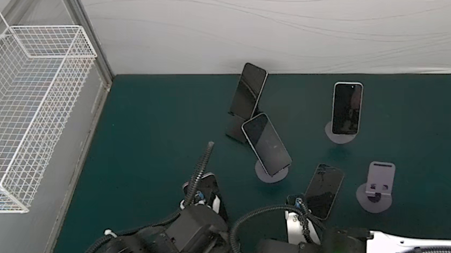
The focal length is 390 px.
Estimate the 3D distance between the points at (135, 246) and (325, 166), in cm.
61.0
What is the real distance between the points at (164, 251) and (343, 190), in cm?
55.6
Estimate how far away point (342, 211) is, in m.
0.949
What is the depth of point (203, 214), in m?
0.544
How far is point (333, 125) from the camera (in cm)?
104.0
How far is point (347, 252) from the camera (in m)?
0.489
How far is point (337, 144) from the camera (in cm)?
110.5
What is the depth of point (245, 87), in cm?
138.4
